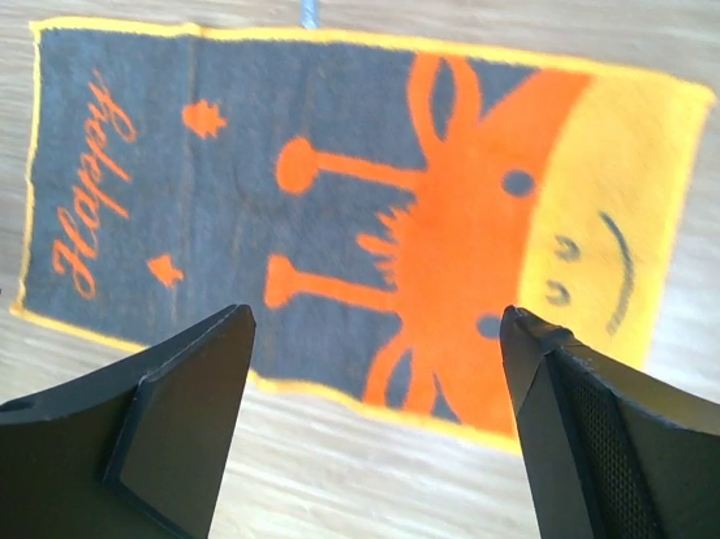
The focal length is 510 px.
Comparing the spot at column 126, row 245 with the spot at column 594, row 331, the object at greater depth is the spot at column 126, row 245.
From the viewpoint of this photo, the spot at column 604, row 151 is 11.9 inches away.
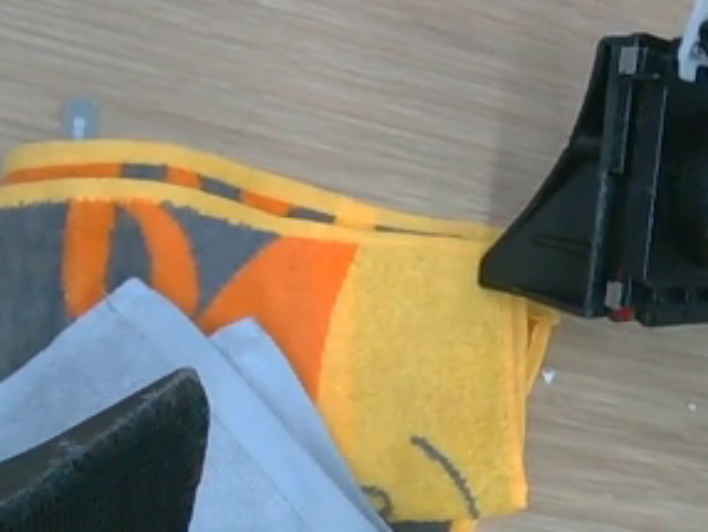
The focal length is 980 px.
Comparing the spot at column 446, row 468 with the spot at column 164, row 486, the object at greater depth is the spot at column 446, row 468.
From the viewpoint of this photo, the spot at column 298, row 40 is 18.0 inches away.
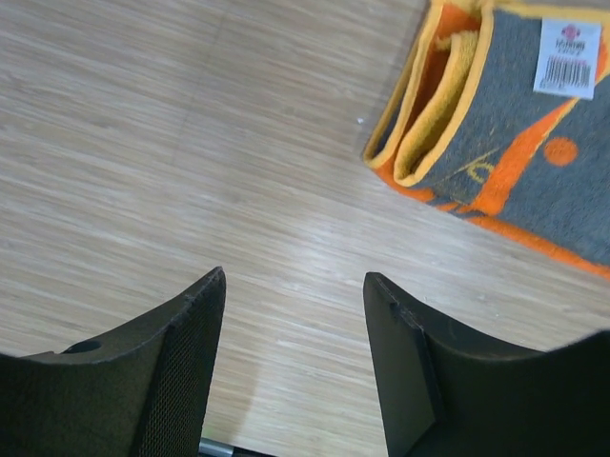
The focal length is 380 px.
Comparing the spot at column 95, row 171 with the spot at column 448, row 33, the object at greater depth is the spot at column 95, row 171.
From the viewpoint of this photo, the spot at column 91, row 185 is 10.3 inches away.
